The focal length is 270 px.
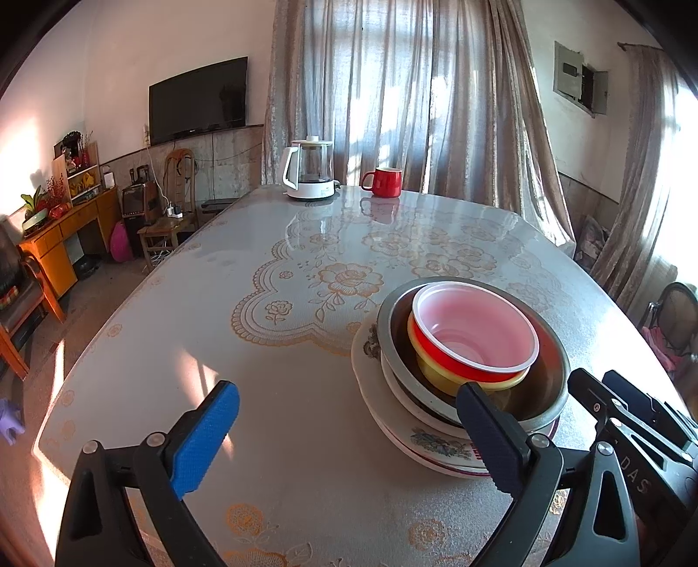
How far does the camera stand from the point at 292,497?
15.3cm

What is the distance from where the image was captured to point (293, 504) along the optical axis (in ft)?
0.485

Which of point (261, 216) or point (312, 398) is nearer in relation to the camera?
point (312, 398)

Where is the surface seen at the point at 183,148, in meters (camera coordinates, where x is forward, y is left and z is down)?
(1.645, 1.358, -1.293)

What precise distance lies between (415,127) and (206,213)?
1.674m

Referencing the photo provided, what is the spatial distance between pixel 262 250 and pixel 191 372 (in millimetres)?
266

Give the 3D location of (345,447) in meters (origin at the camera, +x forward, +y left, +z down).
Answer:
(0.189, 0.002, 0.112)

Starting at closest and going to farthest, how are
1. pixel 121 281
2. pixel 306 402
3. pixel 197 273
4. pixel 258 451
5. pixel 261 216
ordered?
pixel 258 451
pixel 306 402
pixel 197 273
pixel 261 216
pixel 121 281

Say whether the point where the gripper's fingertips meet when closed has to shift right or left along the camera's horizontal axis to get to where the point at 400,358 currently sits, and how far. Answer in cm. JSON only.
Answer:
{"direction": "right", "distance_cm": 3.5}

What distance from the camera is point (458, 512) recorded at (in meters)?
0.142

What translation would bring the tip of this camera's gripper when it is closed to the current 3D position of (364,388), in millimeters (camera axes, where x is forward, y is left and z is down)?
(54, -12, 25)

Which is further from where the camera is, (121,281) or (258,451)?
(121,281)

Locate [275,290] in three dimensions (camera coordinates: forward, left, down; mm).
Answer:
(349, 96, -18)

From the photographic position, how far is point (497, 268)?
1.472 ft

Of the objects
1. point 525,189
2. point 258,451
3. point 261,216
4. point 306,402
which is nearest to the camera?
point 258,451

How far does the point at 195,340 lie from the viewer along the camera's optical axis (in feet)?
0.867

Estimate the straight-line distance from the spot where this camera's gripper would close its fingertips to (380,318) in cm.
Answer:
8.1

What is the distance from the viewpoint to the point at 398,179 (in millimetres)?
731

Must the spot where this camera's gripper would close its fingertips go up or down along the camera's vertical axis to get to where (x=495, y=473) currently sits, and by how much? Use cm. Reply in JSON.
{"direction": "down", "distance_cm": 1.9}

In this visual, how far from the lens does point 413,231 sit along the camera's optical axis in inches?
21.57

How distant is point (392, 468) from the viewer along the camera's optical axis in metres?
0.175

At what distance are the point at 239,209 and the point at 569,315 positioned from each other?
2.516ft

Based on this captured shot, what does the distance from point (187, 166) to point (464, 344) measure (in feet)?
7.802

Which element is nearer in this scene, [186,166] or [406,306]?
[406,306]

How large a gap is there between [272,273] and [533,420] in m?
0.361

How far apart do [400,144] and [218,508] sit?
2.014m

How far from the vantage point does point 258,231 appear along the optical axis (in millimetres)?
510
